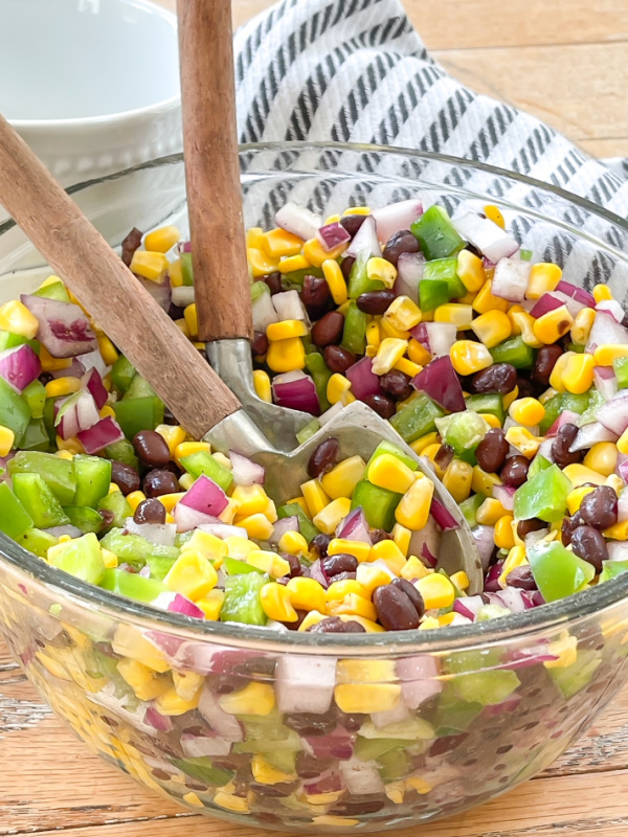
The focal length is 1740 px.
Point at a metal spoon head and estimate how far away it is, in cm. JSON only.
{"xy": [352, 443], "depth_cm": 40.7}
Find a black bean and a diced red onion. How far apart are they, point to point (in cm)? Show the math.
Black bean: at (336, 627), depth ≈ 33.7 cm
Diced red onion: at (61, 326), depth ≈ 41.1 cm
Offset in the image plane ≈ 8.9 cm
Depth offset = 41.1 - 33.7 = 7.4 cm
Distance = √(offset in the image plane² + depth offset²) = √(8.9² + 7.4²) = 11.6 cm
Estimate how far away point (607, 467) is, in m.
0.40
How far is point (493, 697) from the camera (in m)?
0.33
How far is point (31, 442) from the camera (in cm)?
40.5
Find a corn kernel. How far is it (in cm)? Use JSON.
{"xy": [416, 504], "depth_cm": 38.9}
